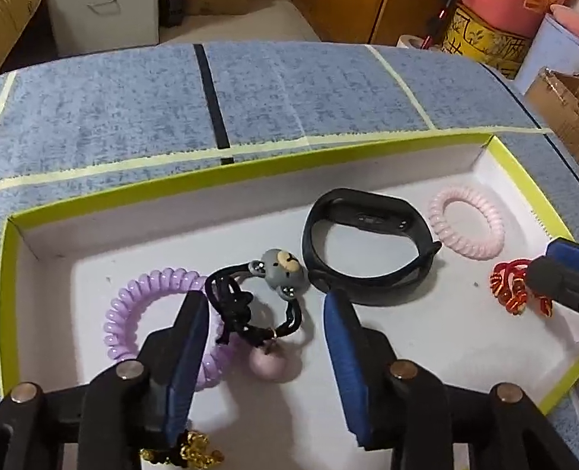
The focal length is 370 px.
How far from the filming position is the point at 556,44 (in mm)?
655

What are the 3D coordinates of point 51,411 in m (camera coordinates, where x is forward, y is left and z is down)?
(0.065, 0.054, 0.043)

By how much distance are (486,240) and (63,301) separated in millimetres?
223

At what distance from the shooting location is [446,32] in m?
0.910

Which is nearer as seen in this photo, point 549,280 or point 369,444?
point 369,444

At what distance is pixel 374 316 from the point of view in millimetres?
158

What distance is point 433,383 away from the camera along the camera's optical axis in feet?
0.246

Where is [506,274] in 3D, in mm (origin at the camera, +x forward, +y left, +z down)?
(180, -123, 24)

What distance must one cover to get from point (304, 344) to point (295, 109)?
0.149 metres

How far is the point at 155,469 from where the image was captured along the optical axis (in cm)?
10.8

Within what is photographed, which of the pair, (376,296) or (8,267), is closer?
(8,267)

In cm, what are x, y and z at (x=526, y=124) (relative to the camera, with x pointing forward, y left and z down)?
(29.0, -23.4, -10.2)

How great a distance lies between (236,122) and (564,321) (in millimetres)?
240

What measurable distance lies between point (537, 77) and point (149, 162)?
73.0 centimetres

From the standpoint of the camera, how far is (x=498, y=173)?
0.699 ft

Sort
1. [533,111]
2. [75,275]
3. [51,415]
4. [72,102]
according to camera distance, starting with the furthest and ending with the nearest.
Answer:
[533,111] → [72,102] → [75,275] → [51,415]

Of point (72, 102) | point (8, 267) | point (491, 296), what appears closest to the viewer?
point (8, 267)

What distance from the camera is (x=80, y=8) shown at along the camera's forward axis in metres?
0.874

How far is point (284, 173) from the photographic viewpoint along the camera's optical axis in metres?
0.165

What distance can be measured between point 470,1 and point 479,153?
0.912 m

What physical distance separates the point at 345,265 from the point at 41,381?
0.142 m

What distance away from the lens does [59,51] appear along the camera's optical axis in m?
0.967
